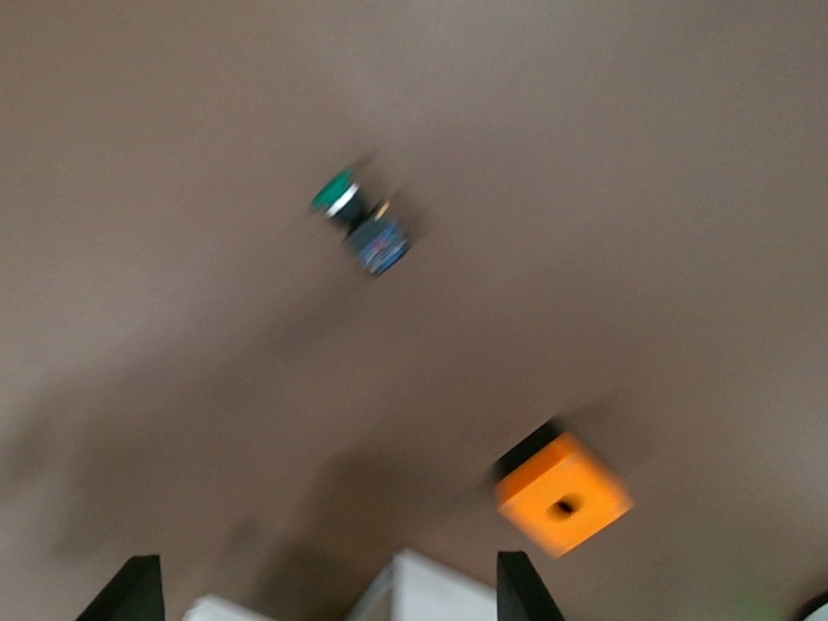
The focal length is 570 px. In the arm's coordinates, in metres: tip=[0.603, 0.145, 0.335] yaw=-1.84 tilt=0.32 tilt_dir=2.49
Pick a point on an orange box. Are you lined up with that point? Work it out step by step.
Orange box: pixel (559, 493)
Where the gripper would land: (401, 262)
Gap right in the image: about 0.140 m
Gap up in the image: about -0.181 m
Image right, in the arm's axes = (cos(yaw), sin(yaw)) = (cos(-1.84), sin(-1.84)) = (-0.266, -0.964)
Image up, in the arm's axes = (-sin(yaw), cos(yaw)) = (0.964, -0.266)
Move = gap right * image right + gap up * image up = 0.140 * (-0.266, -0.964) + (-0.181) * (0.964, -0.266) = (-0.212, -0.087) m
Goal = tip + move = (0.603, 0.145) + (-0.212, -0.087) = (0.391, 0.058) m
Length of the move = sqrt((-0.212)^2 + (-0.087)^2) = 0.229 m
Lined up (within 0.02 m)? 0.229 >= 0.02, so no
